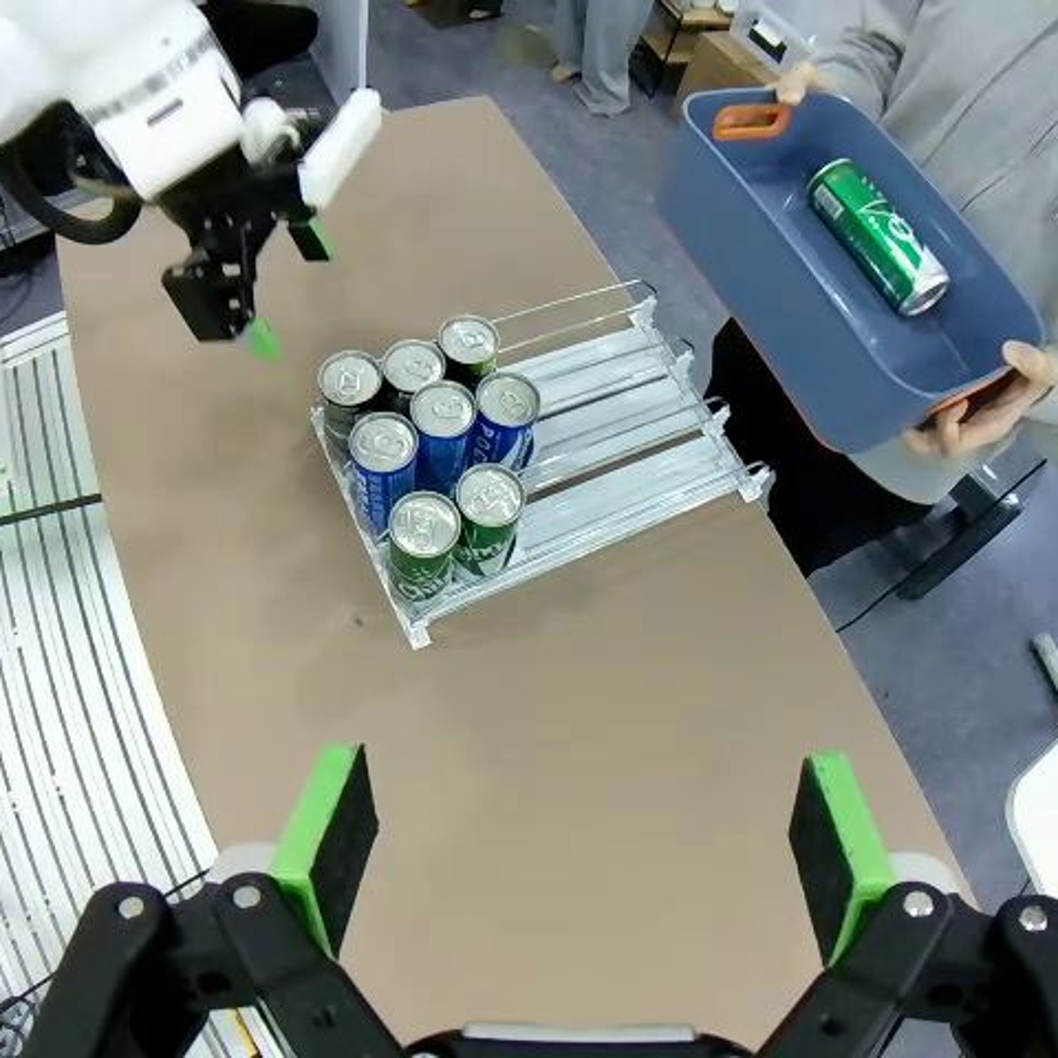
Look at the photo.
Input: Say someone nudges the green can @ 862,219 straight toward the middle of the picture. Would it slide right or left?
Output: left
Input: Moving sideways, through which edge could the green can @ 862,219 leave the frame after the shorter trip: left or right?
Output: right
